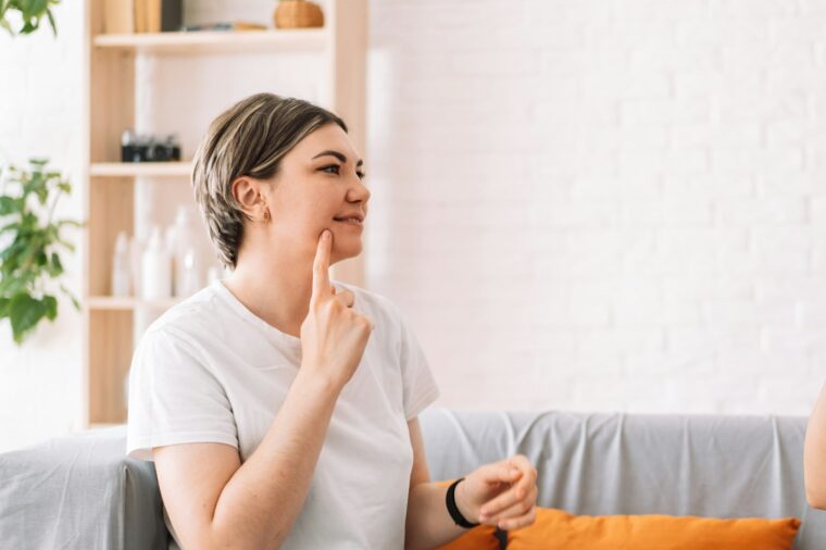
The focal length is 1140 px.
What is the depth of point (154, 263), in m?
3.45
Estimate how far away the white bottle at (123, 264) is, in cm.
349.2
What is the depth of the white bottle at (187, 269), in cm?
346.3
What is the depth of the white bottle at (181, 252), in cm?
348.4
